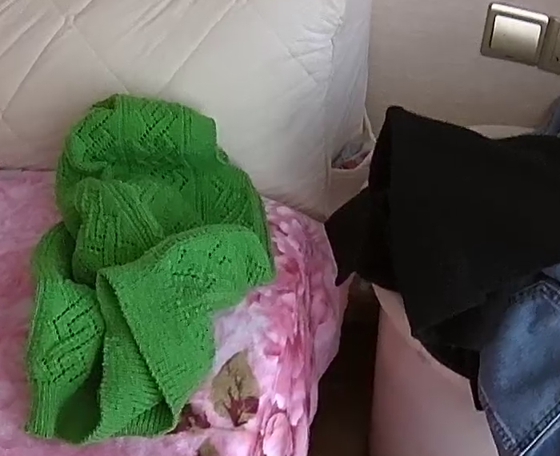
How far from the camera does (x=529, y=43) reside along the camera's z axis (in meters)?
0.753

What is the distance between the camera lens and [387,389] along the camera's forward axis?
81.4cm

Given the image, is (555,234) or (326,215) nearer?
(555,234)

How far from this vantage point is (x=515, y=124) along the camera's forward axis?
0.836 metres

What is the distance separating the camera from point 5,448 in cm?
52.0

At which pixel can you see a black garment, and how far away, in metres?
(518, 211), 0.499 metres

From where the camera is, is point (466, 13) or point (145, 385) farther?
point (466, 13)

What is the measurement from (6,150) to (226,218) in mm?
367

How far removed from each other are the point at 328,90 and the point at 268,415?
39.0 cm

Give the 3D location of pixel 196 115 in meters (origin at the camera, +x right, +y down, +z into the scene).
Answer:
(-0.093, -0.129, 0.676)

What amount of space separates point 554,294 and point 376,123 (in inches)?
19.39

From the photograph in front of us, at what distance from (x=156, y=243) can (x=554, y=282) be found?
37.1cm

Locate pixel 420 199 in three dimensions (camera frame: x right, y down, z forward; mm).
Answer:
(124, -28, 526)

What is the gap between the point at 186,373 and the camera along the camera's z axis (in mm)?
533

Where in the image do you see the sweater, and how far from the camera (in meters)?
(142, 276), 0.534 meters

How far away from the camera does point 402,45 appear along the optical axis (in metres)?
0.803

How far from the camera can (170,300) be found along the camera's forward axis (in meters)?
0.540

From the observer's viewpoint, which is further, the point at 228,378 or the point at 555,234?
the point at 228,378

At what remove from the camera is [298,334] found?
0.680 m

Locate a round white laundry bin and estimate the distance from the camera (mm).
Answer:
(430, 412), 690 mm
